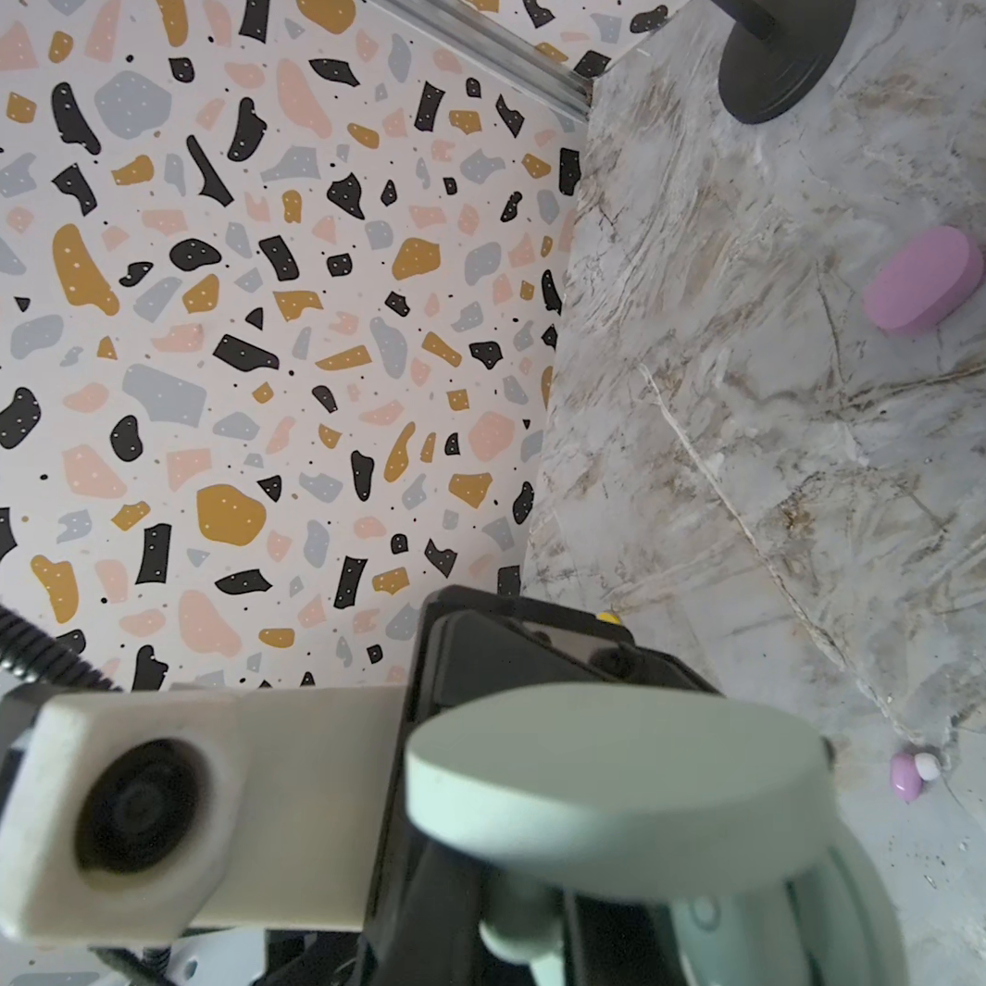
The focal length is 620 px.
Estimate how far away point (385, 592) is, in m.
0.69
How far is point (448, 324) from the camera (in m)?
0.72
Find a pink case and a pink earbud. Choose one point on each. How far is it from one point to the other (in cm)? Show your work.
Pink case: at (924, 279), depth ~ 34.6 cm
Pink earbud: at (909, 775), depth ~ 32.1 cm
Gap in the image plane ~ 24.7 cm
Depth gap = 34.6 - 32.1 = 2.5 cm
Total distance = sqrt(gap in the image plane**2 + depth gap**2) = sqrt(24.7**2 + 2.5**2) = 24.8 cm
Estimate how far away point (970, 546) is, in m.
0.33
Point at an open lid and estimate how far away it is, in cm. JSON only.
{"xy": [612, 770], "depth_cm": 6.6}
